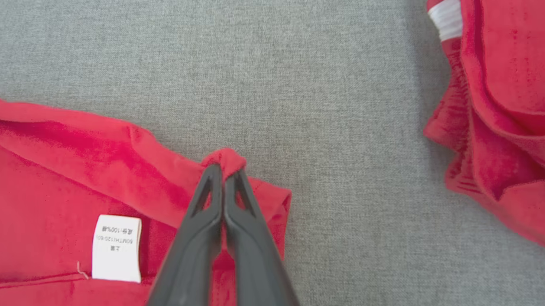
- closer to viewer the spot at pixel [171, 230] vs the spot at pixel [297, 23]: the spot at pixel [171, 230]
- deeper of the spot at pixel [398, 32] and the spot at pixel [526, 155]: the spot at pixel [398, 32]
- the spot at pixel [100, 61] depth estimate: 16.5 cm
- the spot at pixel [340, 5] z-depth: 17.1 cm
- distance from camera to the spot at pixel [294, 184]: 14.9 cm
- direct distance the spot at pixel [340, 5]–the spot at pixel [294, 184]: 10.8 cm
